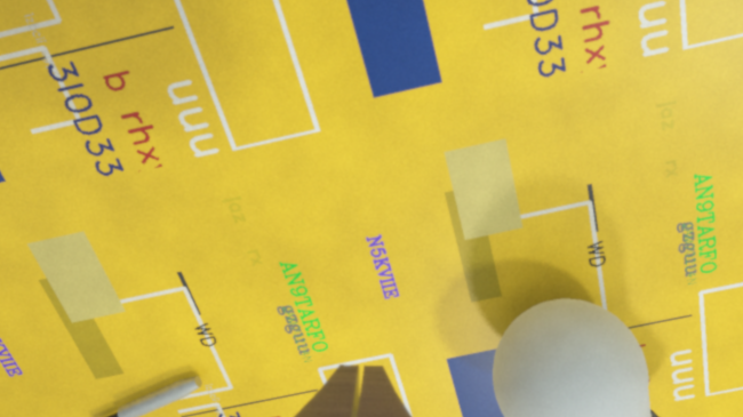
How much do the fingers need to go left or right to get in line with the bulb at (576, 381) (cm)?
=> For the bulb at (576, 381): 6 centimetres right.
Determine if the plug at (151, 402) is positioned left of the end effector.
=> Yes
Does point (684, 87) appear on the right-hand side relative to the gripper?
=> Yes
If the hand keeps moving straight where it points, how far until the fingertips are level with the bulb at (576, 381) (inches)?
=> Roughly 3 inches.
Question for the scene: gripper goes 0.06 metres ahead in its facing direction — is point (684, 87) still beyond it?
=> Yes
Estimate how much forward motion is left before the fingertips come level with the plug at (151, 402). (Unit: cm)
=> 10 centimetres from the fingertips.
